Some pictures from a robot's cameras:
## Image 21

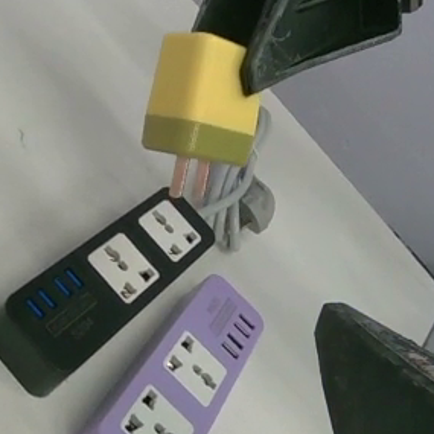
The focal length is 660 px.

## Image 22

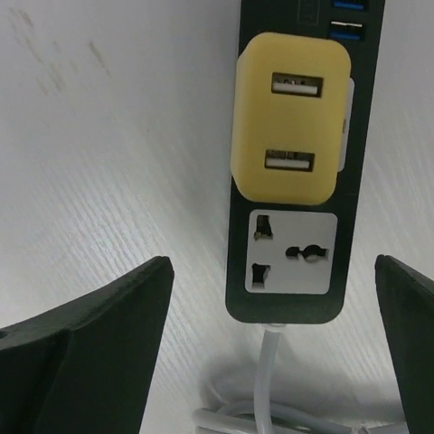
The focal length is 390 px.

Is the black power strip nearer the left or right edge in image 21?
left

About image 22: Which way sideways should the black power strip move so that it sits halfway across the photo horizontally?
left

